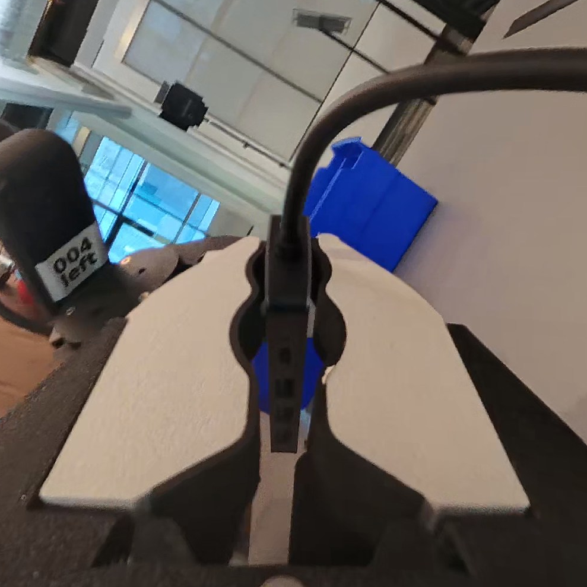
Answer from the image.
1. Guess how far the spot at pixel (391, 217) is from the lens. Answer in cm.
about 47.1 cm
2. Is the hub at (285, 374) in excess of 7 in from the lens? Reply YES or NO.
NO
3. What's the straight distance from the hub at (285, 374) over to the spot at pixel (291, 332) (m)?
about 0.015 m
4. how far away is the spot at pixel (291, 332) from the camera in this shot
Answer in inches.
about 4.5 in
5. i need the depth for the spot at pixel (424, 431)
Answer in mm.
about 74 mm
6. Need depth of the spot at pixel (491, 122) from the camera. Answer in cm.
about 45.4 cm
